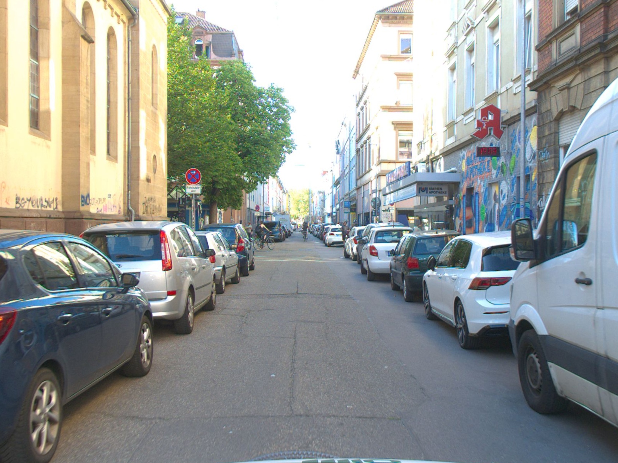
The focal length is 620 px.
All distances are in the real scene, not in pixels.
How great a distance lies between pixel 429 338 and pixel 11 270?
6.03 metres

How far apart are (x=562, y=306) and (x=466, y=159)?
60.2 feet

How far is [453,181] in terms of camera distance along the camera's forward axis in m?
24.1

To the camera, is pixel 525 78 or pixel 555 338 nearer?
pixel 555 338

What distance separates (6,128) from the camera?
1378cm

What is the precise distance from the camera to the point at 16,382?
3.55m

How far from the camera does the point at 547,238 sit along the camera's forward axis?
16.5ft

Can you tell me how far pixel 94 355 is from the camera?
4.92m

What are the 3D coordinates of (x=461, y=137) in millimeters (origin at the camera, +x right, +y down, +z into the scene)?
(5513, -3212, 22368)

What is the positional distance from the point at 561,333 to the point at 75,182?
15.0 metres

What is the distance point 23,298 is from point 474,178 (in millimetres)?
19106

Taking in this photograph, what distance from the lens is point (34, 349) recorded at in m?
3.73

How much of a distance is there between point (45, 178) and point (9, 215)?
2416 mm

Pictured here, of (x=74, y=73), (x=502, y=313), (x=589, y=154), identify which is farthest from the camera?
(x=74, y=73)

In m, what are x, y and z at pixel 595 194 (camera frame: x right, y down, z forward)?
(2.02, -0.25, 4.37)

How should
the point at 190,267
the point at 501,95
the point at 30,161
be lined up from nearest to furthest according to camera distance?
1. the point at 190,267
2. the point at 30,161
3. the point at 501,95

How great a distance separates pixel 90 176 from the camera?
17.9m

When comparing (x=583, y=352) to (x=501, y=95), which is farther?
(x=501, y=95)

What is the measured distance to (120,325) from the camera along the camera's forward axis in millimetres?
5435

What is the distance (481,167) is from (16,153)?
1392cm

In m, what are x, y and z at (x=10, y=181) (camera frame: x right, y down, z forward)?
(-6.70, -1.06, 14.11)

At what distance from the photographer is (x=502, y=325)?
754 centimetres

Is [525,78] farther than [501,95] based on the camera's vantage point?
No
